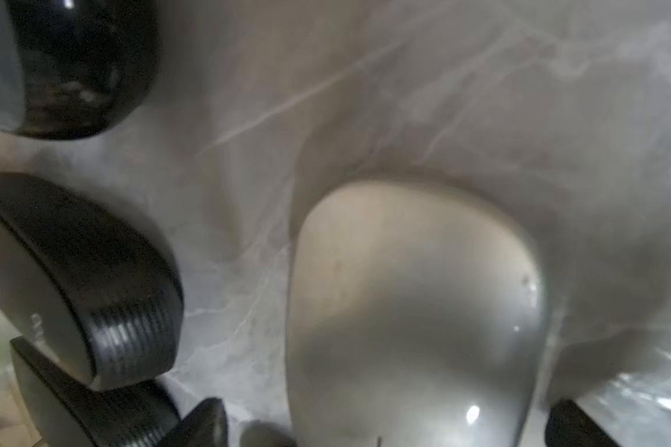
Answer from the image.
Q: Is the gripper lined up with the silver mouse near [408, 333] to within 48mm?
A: Yep
